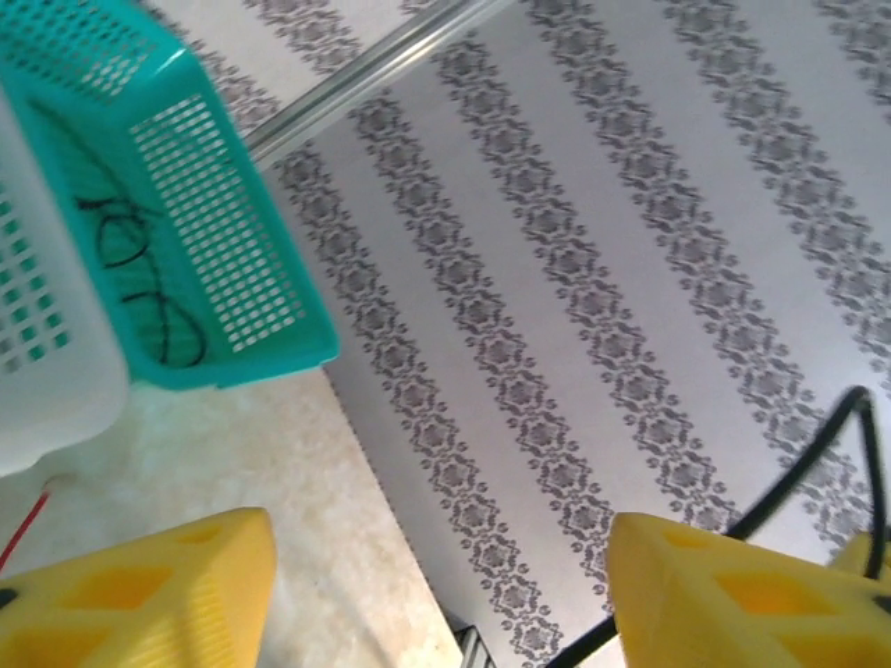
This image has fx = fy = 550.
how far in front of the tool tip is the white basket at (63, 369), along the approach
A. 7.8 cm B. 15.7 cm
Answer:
B. 15.7 cm
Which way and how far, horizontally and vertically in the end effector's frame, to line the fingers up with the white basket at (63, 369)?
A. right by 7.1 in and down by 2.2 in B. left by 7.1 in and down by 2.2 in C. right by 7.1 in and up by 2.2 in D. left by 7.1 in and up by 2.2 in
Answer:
B. left by 7.1 in and down by 2.2 in
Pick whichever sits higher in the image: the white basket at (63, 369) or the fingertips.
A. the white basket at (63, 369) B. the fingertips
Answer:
A. the white basket at (63, 369)
